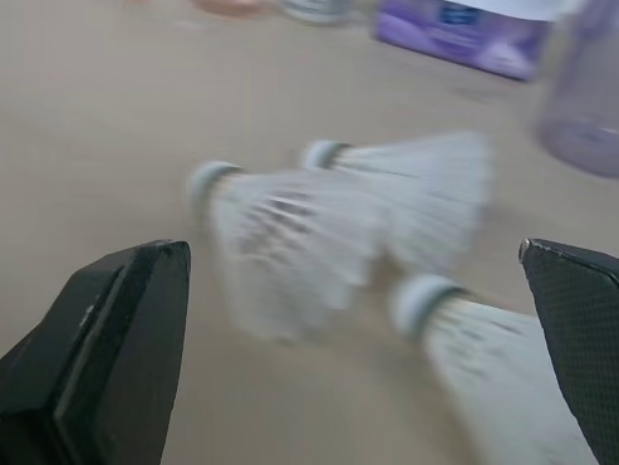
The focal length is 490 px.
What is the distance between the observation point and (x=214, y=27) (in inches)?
14.91

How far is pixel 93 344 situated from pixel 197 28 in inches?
14.23

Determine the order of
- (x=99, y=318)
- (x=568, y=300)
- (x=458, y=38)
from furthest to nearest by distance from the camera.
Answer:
(x=458, y=38)
(x=568, y=300)
(x=99, y=318)

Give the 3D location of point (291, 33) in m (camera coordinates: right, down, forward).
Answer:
(-0.014, -0.162, 0.391)

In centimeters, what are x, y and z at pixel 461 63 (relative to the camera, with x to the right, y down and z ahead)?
(12.3, -13.7, 39.0)

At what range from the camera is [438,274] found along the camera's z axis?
0.199 metres

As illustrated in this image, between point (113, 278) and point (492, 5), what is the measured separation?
37.1 cm

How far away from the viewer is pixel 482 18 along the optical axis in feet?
1.182

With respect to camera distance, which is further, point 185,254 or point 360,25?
point 360,25

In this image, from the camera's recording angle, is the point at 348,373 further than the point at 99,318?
Yes

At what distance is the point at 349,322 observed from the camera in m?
0.185

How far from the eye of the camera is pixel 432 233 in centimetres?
19.4

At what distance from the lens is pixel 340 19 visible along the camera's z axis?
40.9 centimetres

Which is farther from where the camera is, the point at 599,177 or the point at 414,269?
the point at 599,177

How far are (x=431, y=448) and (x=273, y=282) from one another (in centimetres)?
8.0

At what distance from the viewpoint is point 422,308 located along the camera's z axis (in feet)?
0.594

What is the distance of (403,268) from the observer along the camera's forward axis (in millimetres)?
204

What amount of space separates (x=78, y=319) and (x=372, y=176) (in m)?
0.150

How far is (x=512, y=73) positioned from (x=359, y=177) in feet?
0.823

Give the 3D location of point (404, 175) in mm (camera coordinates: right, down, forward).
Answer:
(38, -23, 196)

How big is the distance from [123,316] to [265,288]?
0.408 ft

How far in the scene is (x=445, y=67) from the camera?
0.385m

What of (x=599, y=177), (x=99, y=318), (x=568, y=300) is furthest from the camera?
(x=599, y=177)
